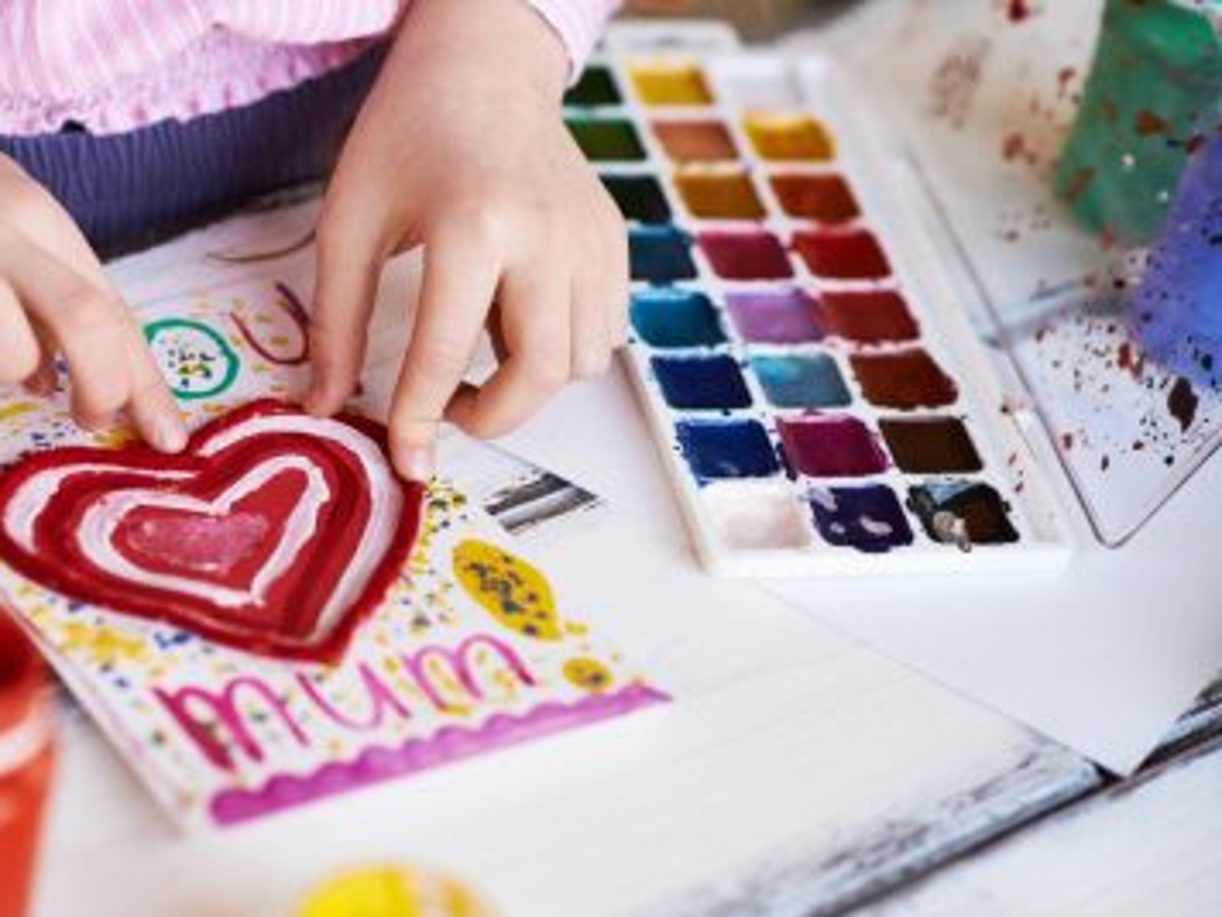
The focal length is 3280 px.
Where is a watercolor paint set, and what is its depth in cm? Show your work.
Pixel: (801, 331)
Edges: (623, 29), (938, 564)
Span in the image = √((938 - 623)² + (564 - 29)²) = 621 px
Actual span ≈ 16.7 cm
Depth = focal length · actual span / span in the image = 3280 · 16.7 / 621 = 88.2 cm
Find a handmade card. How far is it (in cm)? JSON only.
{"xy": [248, 571], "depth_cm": 76.2}
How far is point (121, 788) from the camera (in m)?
0.71
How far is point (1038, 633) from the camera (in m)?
0.80
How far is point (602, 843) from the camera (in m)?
0.72
